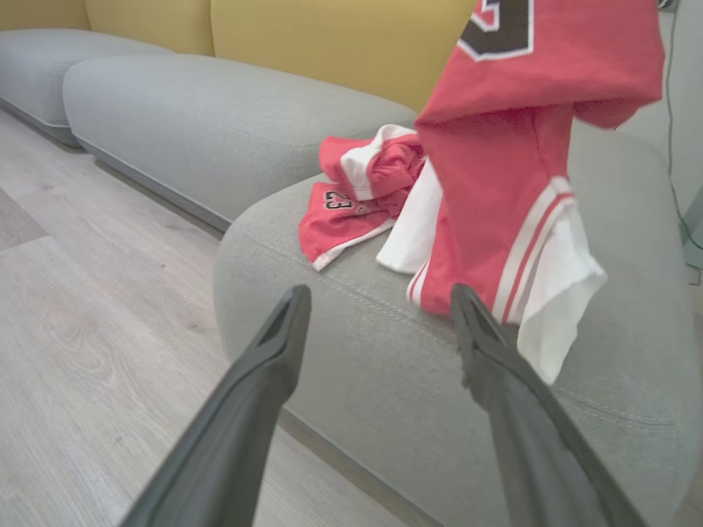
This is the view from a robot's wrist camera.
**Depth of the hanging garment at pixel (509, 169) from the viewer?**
20.7 centimeters.

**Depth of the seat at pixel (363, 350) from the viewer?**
36.0 centimeters.

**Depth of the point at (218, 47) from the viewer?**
158.2 centimeters.

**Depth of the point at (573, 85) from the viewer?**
16.4 centimeters.

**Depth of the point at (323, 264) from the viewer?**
38.7 centimeters.

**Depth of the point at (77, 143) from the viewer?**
144.6 centimeters.

